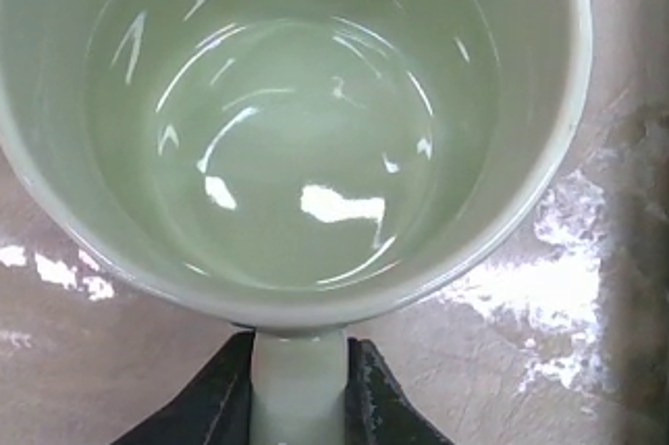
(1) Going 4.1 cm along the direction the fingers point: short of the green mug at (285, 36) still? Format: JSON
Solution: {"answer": true}
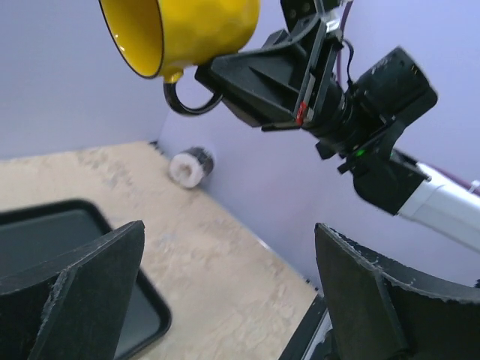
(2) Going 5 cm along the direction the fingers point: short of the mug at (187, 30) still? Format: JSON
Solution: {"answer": true}
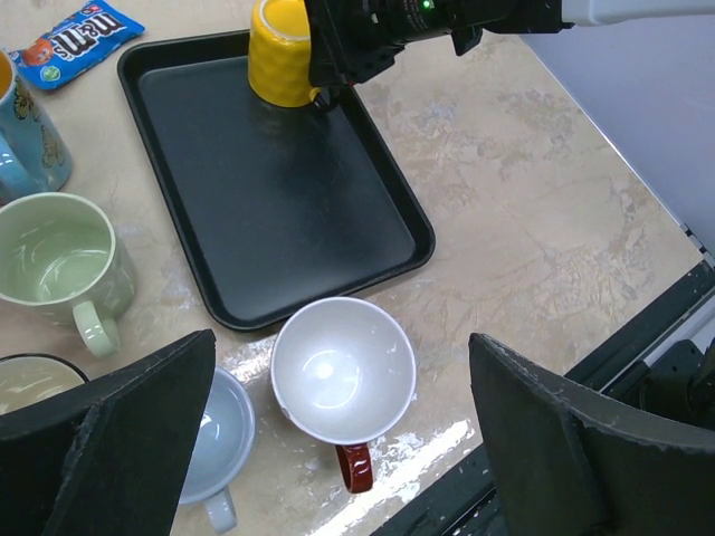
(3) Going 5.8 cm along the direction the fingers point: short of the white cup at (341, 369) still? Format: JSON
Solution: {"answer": true}
